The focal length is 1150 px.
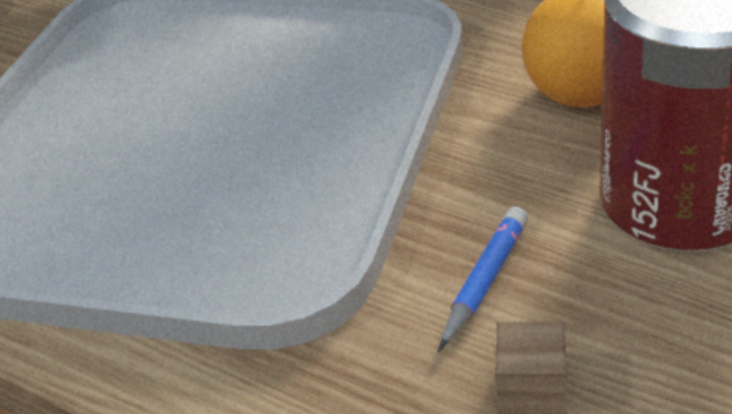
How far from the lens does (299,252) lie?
50.5cm

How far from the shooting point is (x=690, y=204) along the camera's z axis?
0.459 meters

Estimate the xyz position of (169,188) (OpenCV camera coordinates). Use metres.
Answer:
(-0.091, -0.009, 0.549)

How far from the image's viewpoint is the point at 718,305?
1.497ft

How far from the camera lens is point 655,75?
0.427 metres

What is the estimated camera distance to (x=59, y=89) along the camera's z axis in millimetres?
624

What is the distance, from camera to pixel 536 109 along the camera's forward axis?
57.1cm

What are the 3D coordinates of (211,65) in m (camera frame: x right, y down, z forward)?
(-0.083, -0.076, 0.627)

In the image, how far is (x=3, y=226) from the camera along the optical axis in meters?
0.541

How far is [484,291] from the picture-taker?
1.539ft

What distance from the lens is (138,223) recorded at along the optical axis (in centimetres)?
53.2

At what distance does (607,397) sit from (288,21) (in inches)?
12.49

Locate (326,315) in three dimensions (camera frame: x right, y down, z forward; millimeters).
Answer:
(-16, 43, 464)
